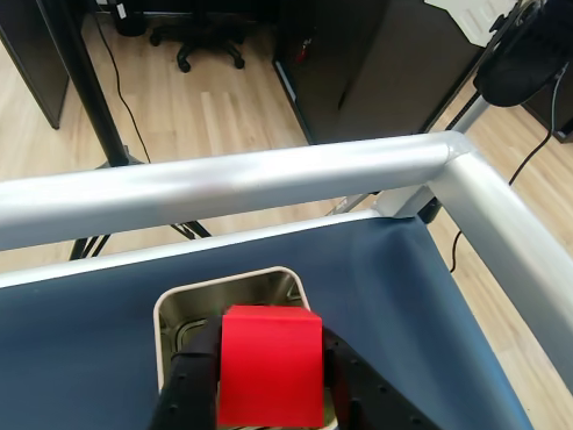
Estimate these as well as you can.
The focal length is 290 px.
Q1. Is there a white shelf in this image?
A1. no

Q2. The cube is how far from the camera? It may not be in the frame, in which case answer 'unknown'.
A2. about 10.5 cm

